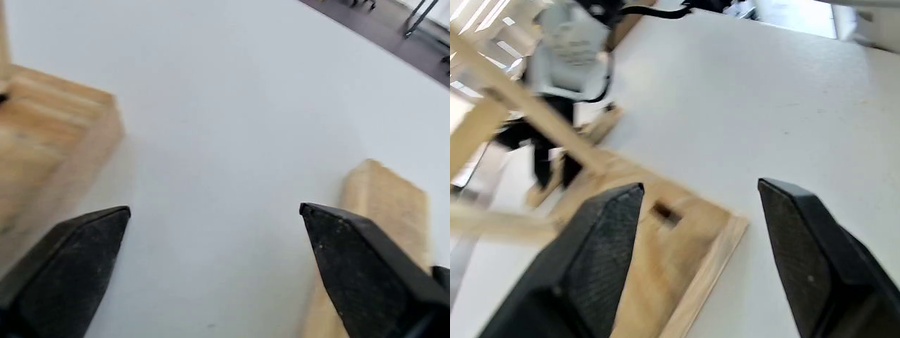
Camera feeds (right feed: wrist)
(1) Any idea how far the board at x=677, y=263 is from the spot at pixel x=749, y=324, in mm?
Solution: That's roughly 65 mm.
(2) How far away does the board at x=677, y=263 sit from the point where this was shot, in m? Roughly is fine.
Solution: Its depth is about 0.17 m.
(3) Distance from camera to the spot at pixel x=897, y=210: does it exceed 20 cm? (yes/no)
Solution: No
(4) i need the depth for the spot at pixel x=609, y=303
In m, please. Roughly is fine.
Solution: Maybe 0.07 m.
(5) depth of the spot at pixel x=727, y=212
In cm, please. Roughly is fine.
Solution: The spot at pixel x=727, y=212 sits about 17 cm away.
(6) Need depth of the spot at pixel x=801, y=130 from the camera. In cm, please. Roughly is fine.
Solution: 18 cm from the camera.
